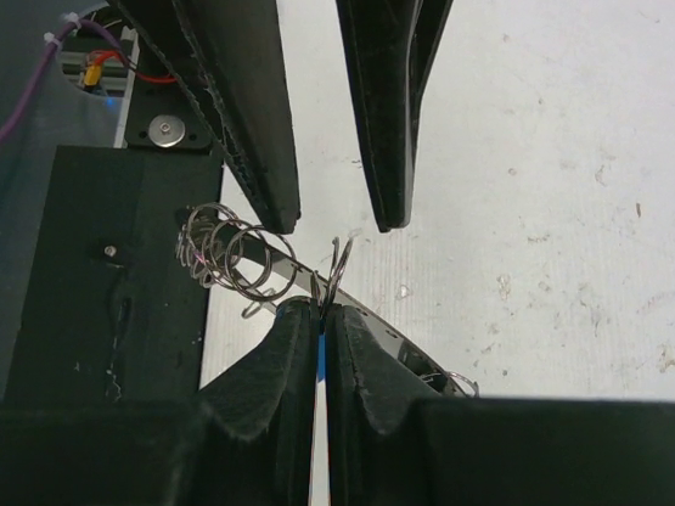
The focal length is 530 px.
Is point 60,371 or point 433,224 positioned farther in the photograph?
point 433,224

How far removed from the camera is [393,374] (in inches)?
3.62

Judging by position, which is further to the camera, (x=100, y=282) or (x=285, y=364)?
(x=100, y=282)

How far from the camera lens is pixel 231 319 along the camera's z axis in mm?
390

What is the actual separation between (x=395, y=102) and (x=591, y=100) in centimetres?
45.3

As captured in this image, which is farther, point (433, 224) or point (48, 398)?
point (433, 224)

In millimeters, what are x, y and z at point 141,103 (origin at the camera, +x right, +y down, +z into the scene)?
(-161, -122, 430)

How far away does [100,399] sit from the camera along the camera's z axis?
1.197 feet

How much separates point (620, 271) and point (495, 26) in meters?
0.248

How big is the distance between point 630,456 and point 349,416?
0.056 meters

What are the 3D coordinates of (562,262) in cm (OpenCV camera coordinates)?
(18.0, 0.7, 42.3)

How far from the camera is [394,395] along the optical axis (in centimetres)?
8.2

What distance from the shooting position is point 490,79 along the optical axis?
18.48 inches

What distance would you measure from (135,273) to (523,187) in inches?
12.47

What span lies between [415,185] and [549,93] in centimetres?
15.7

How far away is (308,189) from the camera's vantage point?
0.425 metres

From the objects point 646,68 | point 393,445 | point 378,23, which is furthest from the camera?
point 646,68

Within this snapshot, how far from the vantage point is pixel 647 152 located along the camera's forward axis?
1.506 ft

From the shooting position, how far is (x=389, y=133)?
9.4 cm

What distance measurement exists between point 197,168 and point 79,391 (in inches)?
7.35

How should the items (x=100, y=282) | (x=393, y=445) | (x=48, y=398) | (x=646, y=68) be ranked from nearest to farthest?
(x=393, y=445)
(x=48, y=398)
(x=100, y=282)
(x=646, y=68)

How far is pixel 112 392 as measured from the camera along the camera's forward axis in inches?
14.43

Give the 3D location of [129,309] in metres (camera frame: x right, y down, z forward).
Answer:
(-0.152, 0.041, 0.385)
